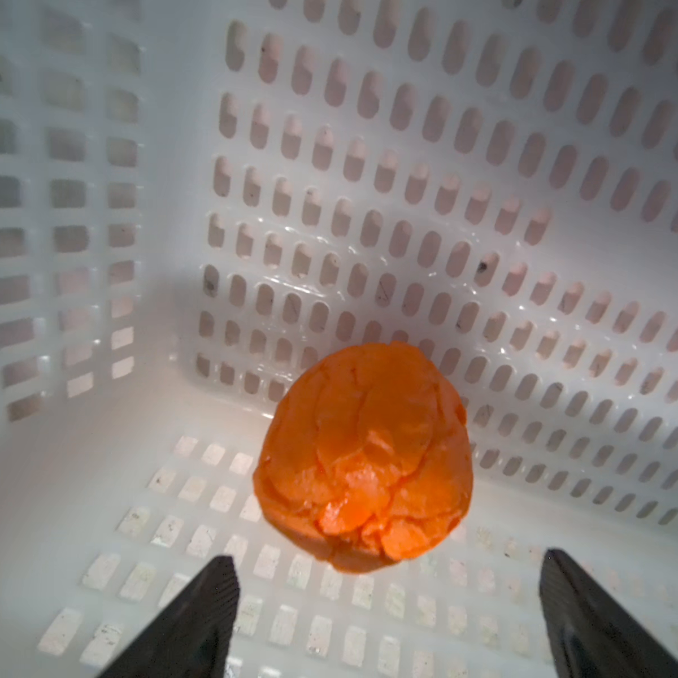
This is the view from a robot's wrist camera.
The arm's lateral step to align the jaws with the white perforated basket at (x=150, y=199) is 0.072m left.
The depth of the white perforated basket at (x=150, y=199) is 0.121m.
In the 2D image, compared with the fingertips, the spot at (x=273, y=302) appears higher.
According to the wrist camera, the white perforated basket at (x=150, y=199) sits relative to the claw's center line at 0.074m up.
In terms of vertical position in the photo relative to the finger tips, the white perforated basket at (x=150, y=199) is further up.
